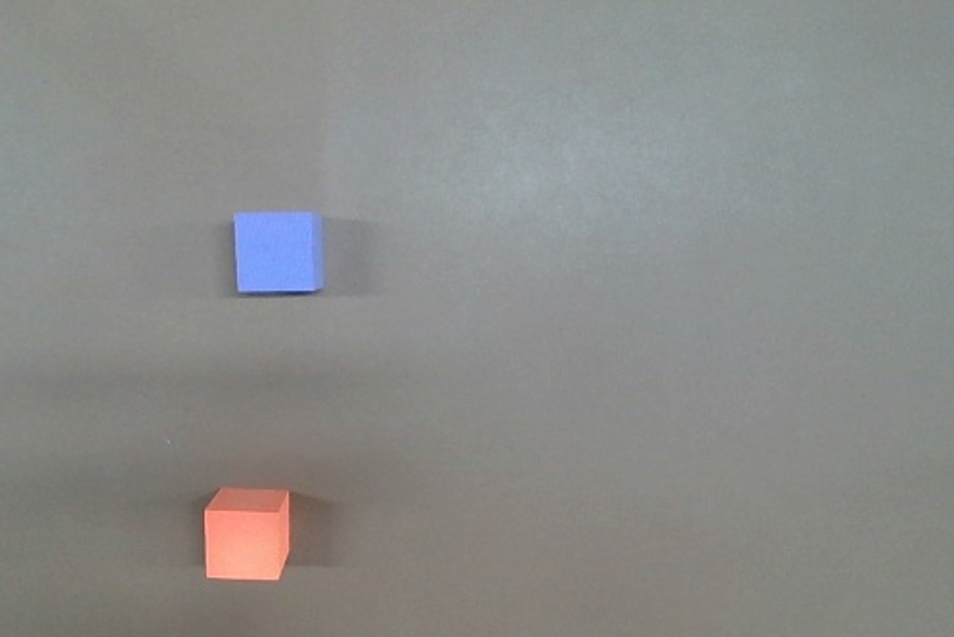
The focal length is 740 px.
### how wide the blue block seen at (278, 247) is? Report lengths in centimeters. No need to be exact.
7

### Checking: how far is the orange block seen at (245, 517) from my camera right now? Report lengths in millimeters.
617

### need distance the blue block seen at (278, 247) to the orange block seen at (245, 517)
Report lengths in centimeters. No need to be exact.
22

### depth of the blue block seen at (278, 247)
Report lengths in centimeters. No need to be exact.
56

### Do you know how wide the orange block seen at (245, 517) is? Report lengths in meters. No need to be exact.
0.07

